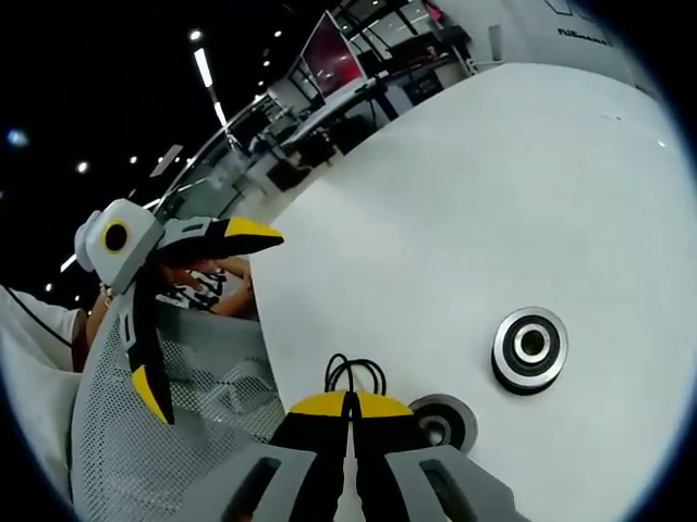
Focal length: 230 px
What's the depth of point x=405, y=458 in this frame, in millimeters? Approximately 49 millimeters.
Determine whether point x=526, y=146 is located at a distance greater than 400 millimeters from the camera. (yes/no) No
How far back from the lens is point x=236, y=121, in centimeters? Roughly 386.1 centimeters.
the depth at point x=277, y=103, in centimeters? Maybe 400.9 centimeters.
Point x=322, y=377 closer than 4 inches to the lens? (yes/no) No
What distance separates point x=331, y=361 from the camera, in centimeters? Roughly 16.9 centimeters from the viewpoint.
